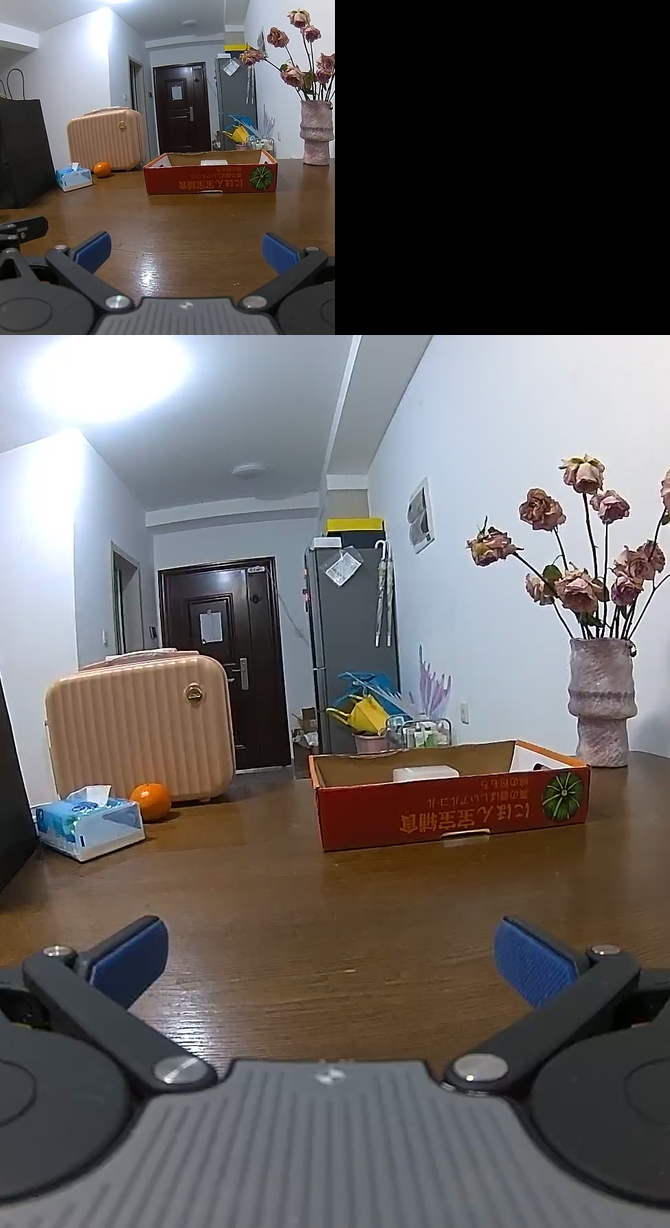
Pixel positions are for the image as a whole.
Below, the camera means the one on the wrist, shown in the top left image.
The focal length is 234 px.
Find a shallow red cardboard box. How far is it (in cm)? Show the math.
Position in the image: (210, 179)
Opposite edges: (143, 173), (277, 170)
Size in the image = √((277 − 143)² + (173 − 170)²) = 134 px
True size ≈ 32.3 cm
Depth = focal length × true size / size in the image = 234 × 32.3 / 134 = 56.4 cm
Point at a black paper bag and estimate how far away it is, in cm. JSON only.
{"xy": [15, 150], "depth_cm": 52.7}
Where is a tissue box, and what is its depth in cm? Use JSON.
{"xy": [74, 177], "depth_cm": 67.4}
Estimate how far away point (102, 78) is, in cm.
280.3
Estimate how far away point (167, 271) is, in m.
0.281
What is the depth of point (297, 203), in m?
0.454
